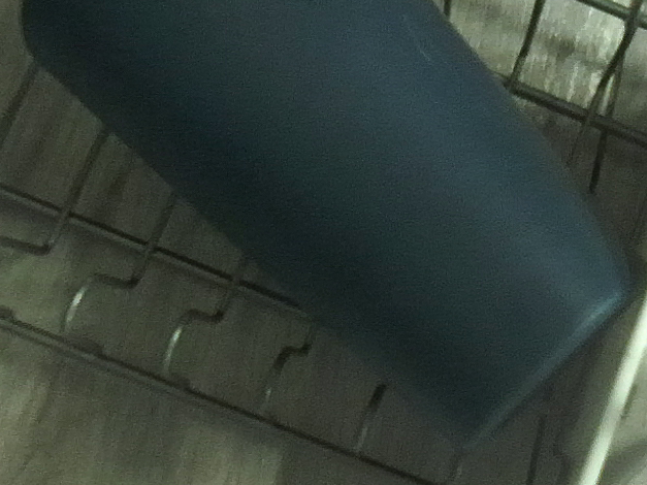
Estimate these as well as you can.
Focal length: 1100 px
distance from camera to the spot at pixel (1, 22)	37.1 cm
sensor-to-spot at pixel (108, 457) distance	34.7 cm
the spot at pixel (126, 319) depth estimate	35.3 cm
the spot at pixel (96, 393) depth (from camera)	35.0 cm
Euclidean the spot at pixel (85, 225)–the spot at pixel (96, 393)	5.0 cm
